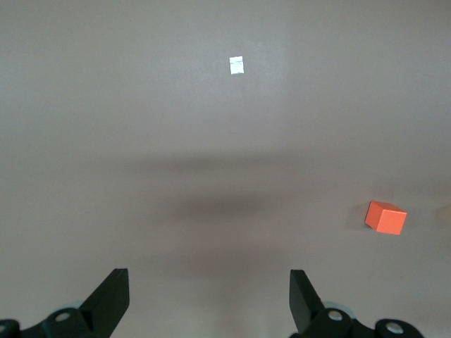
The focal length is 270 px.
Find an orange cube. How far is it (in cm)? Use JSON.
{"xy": [385, 217], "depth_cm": 52.4}
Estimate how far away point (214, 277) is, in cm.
60.8
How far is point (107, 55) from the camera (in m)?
0.488
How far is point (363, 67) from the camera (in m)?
0.504
